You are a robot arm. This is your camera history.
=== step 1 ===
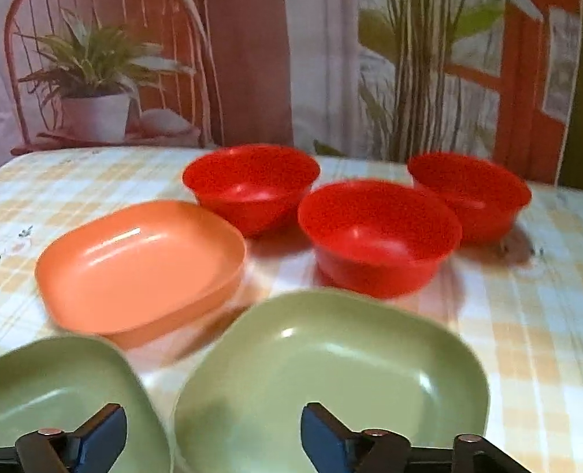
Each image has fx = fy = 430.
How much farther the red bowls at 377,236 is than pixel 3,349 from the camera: 9.7 cm.
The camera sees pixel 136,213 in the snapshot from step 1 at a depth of 36.9 cm.
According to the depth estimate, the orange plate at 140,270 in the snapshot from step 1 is 33.6 cm from the camera.
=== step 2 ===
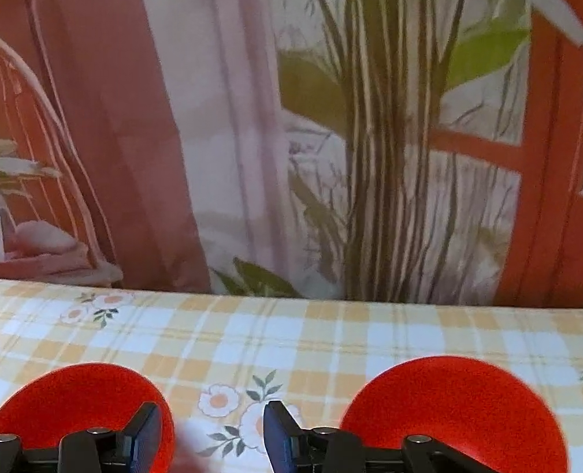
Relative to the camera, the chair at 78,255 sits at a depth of 47.7 cm.
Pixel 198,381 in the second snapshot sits 28.1 cm from the camera.
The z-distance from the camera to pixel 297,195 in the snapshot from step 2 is 37.8 cm.
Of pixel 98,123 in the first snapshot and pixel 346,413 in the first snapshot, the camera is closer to pixel 346,413 in the first snapshot.
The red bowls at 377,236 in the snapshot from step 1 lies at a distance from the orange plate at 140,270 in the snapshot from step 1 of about 19.8 cm.
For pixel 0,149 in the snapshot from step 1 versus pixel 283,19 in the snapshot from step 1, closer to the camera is pixel 283,19 in the snapshot from step 1.
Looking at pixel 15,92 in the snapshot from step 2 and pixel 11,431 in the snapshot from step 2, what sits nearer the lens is pixel 11,431 in the snapshot from step 2.
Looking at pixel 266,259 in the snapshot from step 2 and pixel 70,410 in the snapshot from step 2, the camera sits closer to pixel 70,410 in the snapshot from step 2.
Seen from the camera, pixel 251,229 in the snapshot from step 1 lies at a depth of 36.0 cm.
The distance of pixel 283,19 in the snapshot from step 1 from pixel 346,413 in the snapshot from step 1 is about 51.1 cm.
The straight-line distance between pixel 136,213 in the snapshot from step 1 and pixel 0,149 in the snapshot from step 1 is 65.5 cm.
